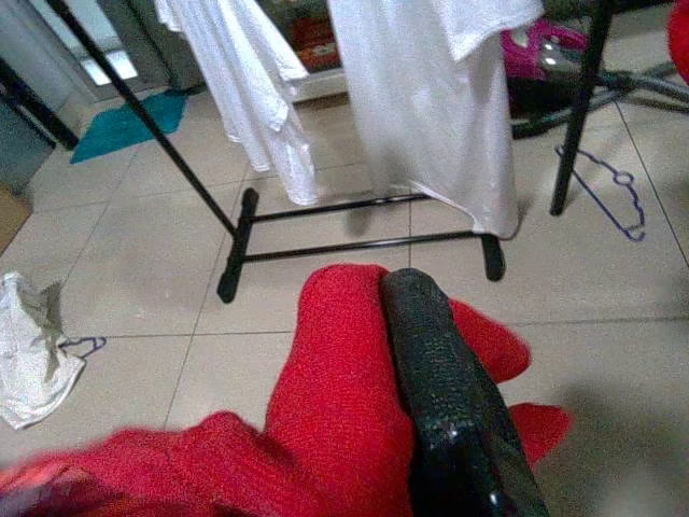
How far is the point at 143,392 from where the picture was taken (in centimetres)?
101.5

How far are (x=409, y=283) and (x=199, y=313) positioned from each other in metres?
1.087

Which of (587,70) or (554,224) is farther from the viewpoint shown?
(554,224)

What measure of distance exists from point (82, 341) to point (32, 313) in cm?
16.0

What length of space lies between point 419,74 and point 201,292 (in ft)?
2.473

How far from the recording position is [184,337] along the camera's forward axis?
1.065 metres

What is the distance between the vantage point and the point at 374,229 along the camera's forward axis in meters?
1.090

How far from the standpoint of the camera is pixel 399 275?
0.086m

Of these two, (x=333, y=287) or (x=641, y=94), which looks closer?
(x=333, y=287)

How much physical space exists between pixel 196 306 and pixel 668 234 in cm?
107.1

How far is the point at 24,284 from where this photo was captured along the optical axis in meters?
1.213

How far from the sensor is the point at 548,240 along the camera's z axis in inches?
36.95

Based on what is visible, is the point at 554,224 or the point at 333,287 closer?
the point at 333,287

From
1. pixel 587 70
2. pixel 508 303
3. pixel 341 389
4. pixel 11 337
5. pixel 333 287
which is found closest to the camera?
pixel 341 389

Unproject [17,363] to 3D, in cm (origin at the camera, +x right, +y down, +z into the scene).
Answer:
(-85.1, 28.6, 112.7)

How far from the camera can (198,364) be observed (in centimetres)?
101.2

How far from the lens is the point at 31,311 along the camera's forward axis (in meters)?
1.187

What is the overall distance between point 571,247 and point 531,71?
433 mm

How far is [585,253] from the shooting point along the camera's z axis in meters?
0.899

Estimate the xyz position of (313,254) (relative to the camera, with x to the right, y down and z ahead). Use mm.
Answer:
(-78, 3, 1089)

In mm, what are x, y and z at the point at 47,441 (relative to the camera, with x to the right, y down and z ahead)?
(-699, 441, 1019)

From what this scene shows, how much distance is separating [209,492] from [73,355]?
132.3 cm

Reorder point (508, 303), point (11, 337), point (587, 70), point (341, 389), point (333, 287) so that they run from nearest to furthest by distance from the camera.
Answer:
point (341, 389) → point (333, 287) → point (587, 70) → point (508, 303) → point (11, 337)
